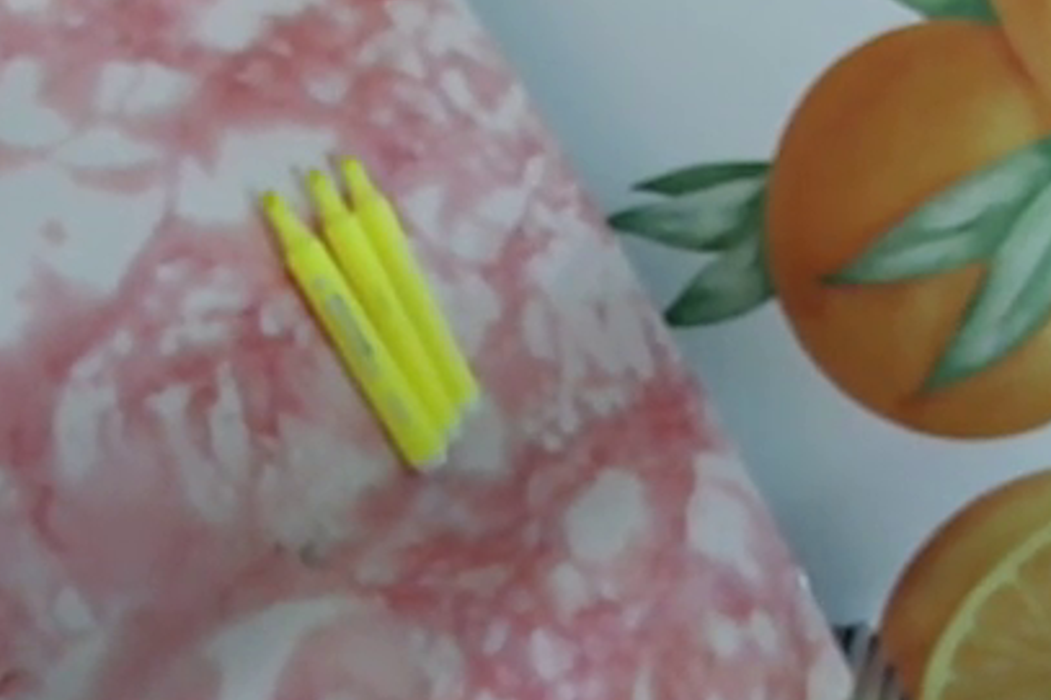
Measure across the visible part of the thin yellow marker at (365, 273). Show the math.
True size ~ 11.9 cm
Edge pixels: (312, 173), (450, 433)
Apparent size = sqrt((450 - 312)**2 + (433 - 173)**2) = 294 px
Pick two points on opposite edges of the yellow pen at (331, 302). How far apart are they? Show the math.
True size ~ 12.0 cm
Edge pixels: (267, 194), (429, 464)
Apparent size = sqrt((429 - 267)**2 + (464 - 194)**2) = 315 px
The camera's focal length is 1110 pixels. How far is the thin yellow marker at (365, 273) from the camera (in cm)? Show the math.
Distance = focal length * true size / apparent size = 1110 * 11.9 / 294 = 44.9 cm
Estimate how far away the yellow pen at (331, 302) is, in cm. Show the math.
Distance = focal length * true size / apparent size = 1110 * 12.0 / 315 = 42.3 cm
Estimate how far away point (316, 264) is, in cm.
40.9
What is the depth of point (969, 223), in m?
0.60
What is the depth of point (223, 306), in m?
0.38
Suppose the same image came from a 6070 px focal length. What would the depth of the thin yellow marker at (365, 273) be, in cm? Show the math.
Distance = focal length * true size / apparent size = 6070 * 11.9 / 294 = 245.7 cm
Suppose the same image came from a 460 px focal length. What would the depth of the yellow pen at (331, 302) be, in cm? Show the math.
Distance = focal length * true size / apparent size = 460 * 12.0 / 315 = 17.5 cm
